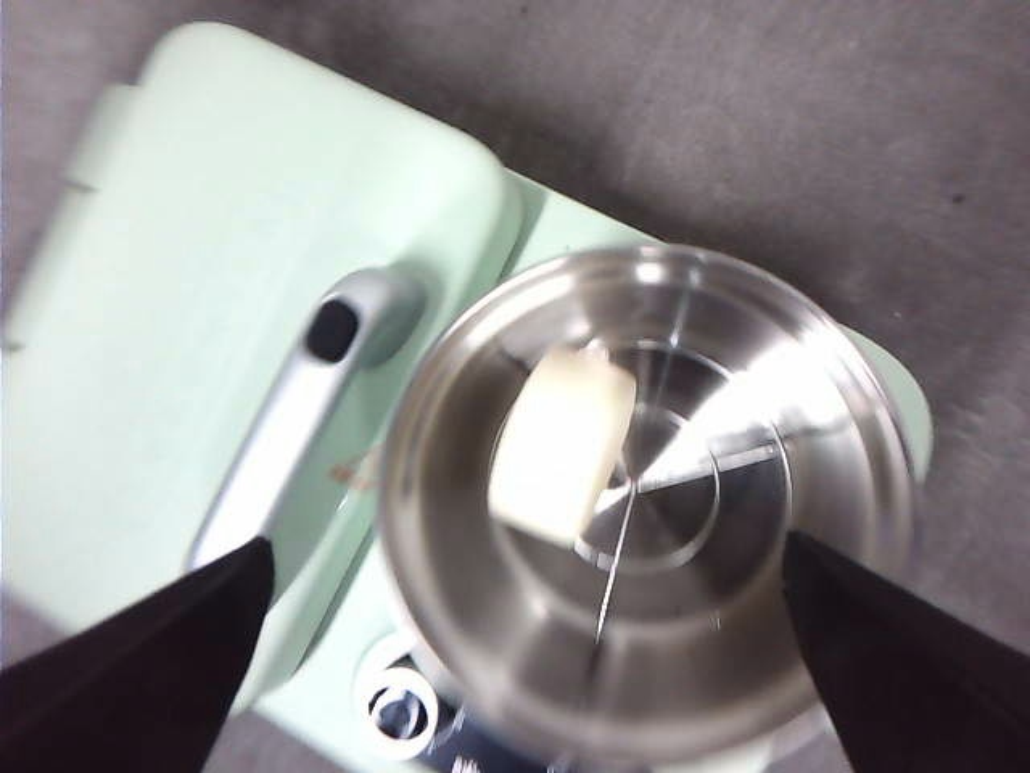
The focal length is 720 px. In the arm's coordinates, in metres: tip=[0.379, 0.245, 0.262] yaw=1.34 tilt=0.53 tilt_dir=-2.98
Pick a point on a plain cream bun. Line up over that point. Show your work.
Plain cream bun: pixel (554, 442)
Going straight down, the gripper lands at: (615, 509)
Offset right in the picture ≈ -0.013 m
Offset up in the picture ≈ 0.024 m
Picture right, in the arm's axes = (cos(yaw), sin(yaw)) = (cos(1.34), sin(1.34)) = (0.229, 0.973)
Picture up, in the arm's axes = (-sin(yaw), cos(yaw)) = (-0.973, 0.229)
Move = offset right × picture right + offset up × picture up = -0.013 × (0.229, 0.973) + 0.024 × (-0.973, 0.229) = (-0.026, -0.007) m
Goal = tip + move = (0.379, 0.245) + (-0.026, -0.007) = (0.353, 0.238) m
Length of the move = √((-0.026)² + (-0.007)²) = 0.027 m
Lined up to begin with (within 0.02 m)? 0.027 ≥ 0.02, so no
